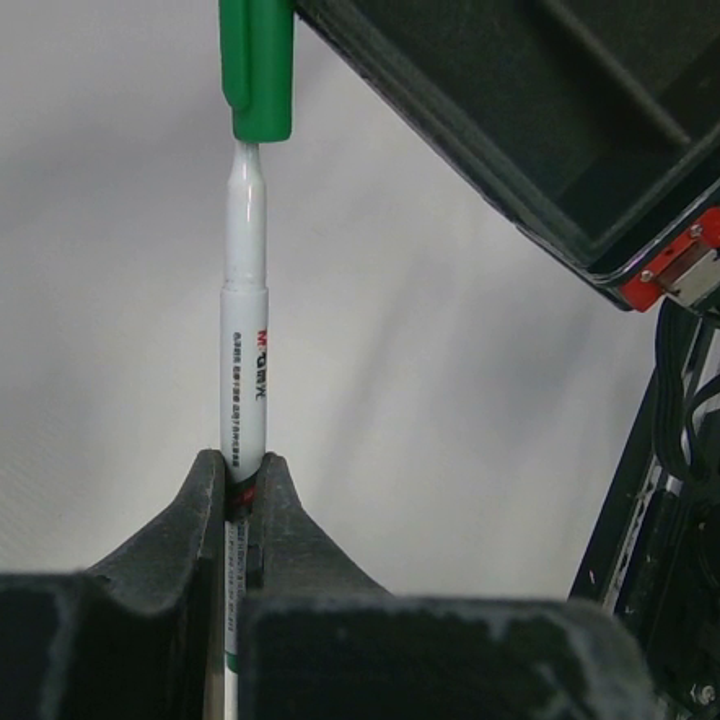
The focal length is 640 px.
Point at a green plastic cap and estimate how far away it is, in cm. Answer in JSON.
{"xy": [256, 28], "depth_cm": 10.4}
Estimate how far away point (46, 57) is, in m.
0.358
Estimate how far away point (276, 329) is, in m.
0.343
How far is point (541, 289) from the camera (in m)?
0.420
